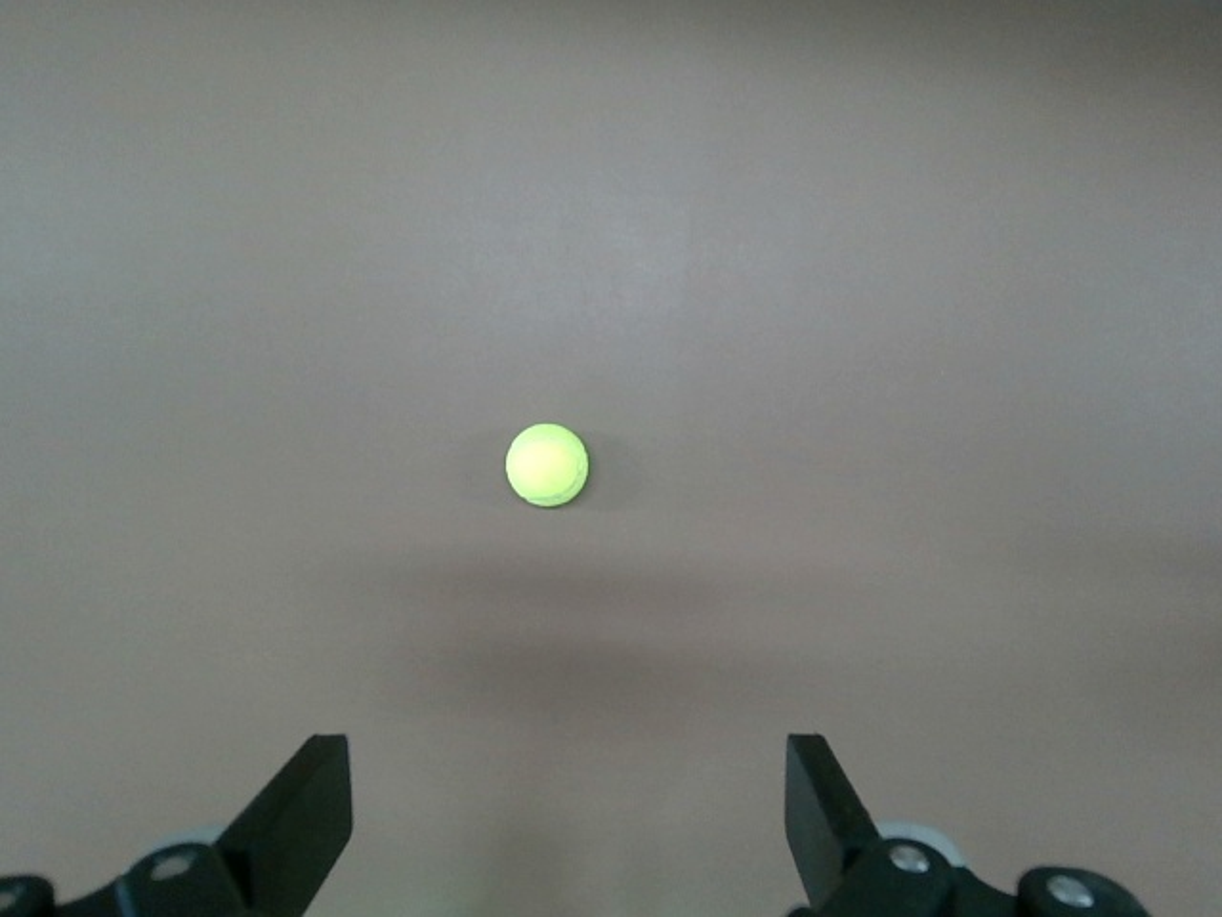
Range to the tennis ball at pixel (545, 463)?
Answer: 23 inches
